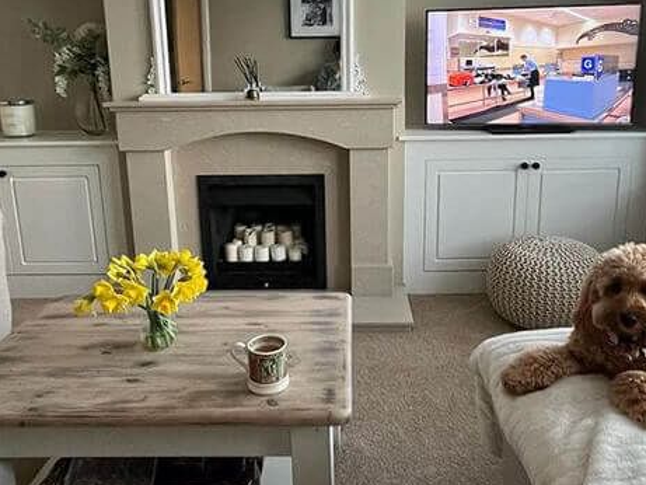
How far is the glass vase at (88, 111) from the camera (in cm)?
290.8
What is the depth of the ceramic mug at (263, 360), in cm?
123.6
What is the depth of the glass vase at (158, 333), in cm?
142.7
